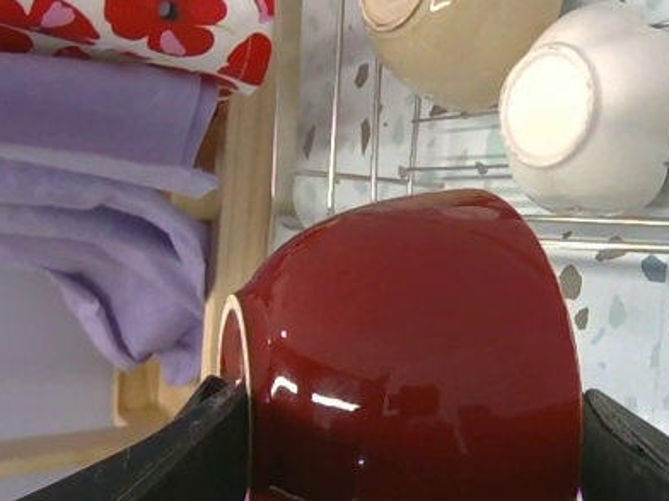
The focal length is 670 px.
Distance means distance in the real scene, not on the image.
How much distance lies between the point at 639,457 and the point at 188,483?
0.071 m

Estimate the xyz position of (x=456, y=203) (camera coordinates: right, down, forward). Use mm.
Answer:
(28, -11, 155)

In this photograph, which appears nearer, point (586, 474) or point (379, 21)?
point (586, 474)

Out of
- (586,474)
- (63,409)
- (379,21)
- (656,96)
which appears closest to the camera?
(586,474)

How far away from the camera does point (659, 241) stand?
0.315m

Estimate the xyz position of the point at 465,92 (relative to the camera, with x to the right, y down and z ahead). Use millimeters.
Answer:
(71, -85, 366)

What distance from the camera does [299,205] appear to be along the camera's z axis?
578mm

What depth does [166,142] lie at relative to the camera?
454 millimetres

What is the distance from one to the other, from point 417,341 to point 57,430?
0.738 metres

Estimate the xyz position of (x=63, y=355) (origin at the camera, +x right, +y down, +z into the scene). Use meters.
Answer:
(-0.296, 0.117, 0.770)

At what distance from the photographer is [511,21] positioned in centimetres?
33.1

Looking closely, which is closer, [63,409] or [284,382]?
[284,382]

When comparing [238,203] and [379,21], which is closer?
[379,21]

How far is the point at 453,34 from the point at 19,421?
641 millimetres

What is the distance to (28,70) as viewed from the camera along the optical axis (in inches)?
15.99

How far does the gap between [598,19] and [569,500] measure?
0.748 ft

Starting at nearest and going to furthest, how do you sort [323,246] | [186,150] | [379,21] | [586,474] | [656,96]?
[586,474], [323,246], [656,96], [379,21], [186,150]

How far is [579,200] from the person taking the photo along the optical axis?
297mm

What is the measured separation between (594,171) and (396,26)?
0.128 m

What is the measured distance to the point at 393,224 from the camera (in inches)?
5.84

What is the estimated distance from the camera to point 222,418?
12.5 centimetres

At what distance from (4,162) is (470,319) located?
1.247 feet

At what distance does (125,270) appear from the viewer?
62.4 cm
